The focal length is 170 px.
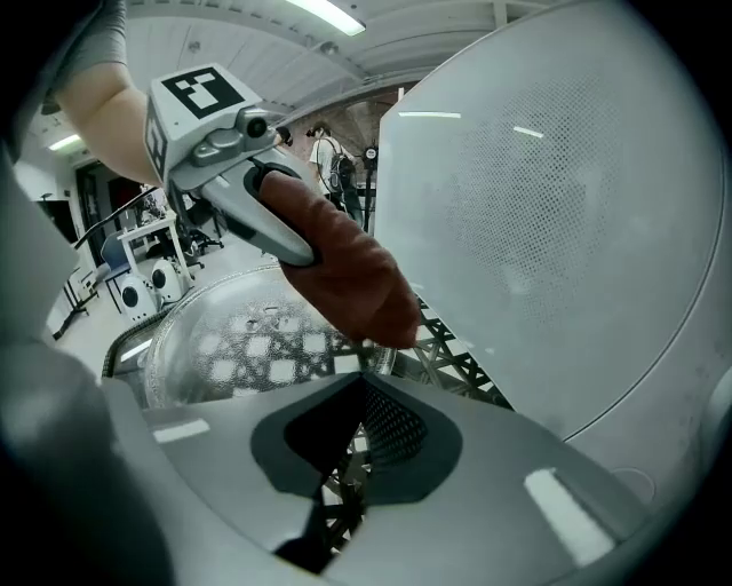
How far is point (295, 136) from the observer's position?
2947 mm

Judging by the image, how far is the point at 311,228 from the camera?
11.9 cm

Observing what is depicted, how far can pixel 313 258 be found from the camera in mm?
129

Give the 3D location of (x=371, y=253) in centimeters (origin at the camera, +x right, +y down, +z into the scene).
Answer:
(0.4, -2.7, 12.8)

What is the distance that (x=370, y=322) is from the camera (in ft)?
0.453

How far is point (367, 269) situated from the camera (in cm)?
12.8

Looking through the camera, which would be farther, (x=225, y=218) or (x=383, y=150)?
(x=383, y=150)

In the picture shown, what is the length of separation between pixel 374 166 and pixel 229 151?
1253mm

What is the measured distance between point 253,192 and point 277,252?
0.050 m

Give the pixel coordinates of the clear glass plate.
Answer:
(229, 332)

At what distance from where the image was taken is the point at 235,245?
284.6 cm

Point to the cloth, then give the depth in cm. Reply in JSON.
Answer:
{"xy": [355, 286], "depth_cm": 13.3}

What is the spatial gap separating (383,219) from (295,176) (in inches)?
6.90

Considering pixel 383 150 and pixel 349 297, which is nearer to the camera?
pixel 349 297

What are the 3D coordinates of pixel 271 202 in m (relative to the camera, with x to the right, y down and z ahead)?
(-0.069, -0.064, 0.110)

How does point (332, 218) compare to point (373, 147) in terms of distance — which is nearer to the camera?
point (332, 218)

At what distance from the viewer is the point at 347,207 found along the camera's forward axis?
1859mm

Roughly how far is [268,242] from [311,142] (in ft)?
13.451

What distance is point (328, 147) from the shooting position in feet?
5.029
